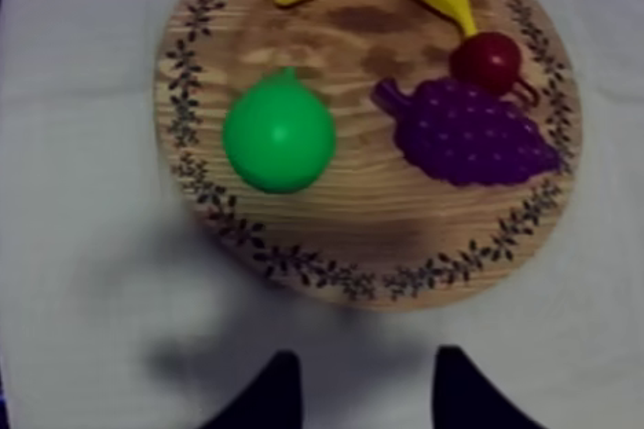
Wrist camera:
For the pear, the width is 60 mm.
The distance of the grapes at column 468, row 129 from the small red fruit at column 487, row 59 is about 58 mm.
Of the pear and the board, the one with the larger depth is the board.
